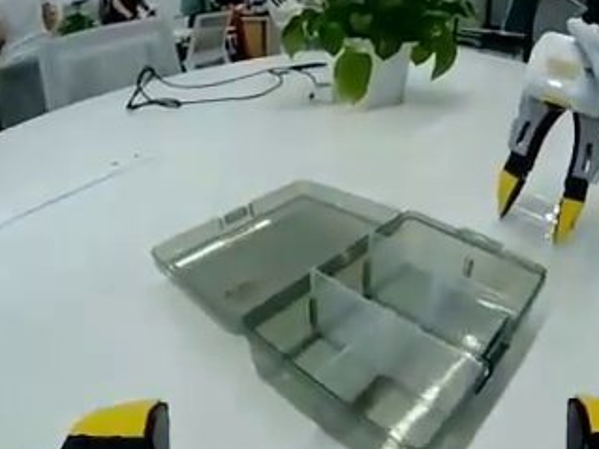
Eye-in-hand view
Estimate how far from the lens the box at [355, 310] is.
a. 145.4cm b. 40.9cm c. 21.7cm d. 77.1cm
c
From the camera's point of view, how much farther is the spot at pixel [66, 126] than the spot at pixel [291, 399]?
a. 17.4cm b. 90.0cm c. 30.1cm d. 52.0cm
d
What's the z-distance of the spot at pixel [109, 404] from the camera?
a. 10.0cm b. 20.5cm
b
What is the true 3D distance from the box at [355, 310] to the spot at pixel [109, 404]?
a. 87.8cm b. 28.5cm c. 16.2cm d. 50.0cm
c
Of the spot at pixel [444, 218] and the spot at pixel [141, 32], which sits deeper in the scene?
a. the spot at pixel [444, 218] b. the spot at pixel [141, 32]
b
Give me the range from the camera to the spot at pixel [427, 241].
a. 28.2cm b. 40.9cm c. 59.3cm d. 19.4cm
a
